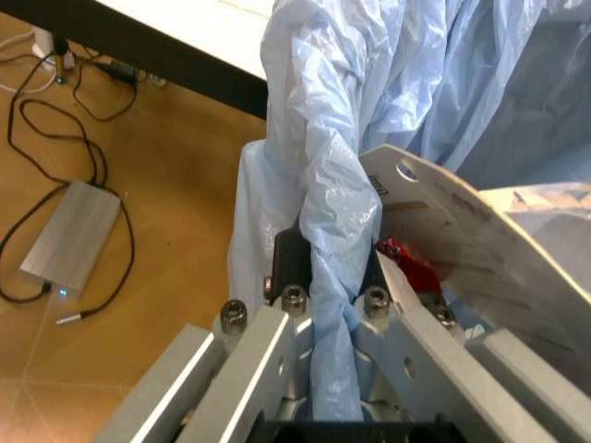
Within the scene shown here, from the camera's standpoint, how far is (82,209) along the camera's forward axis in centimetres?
87.9

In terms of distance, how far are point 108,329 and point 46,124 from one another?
0.592 metres

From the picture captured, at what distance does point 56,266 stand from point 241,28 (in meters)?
0.801

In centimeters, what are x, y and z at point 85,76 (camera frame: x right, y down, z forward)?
(-80.2, -43.1, 113.6)

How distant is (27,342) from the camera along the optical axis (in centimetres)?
72.4

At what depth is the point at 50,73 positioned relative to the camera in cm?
106.3

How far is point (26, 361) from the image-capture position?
70.9 cm

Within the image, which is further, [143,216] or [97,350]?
[143,216]

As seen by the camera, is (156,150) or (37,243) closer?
(37,243)

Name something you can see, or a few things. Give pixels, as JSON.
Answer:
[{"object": "bag", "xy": [368, 111]}, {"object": "crushed red can", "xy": [406, 262]}]

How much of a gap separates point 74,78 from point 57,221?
1.699 feet

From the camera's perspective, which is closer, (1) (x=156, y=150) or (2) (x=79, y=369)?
(2) (x=79, y=369)

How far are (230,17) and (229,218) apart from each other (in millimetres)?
877

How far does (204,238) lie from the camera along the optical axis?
105.4 cm

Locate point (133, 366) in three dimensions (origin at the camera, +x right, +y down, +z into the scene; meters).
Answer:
(-0.430, 0.284, 0.795)

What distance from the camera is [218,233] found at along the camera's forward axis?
1087 mm

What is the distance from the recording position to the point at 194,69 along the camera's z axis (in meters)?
0.258

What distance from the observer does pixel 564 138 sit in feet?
0.574
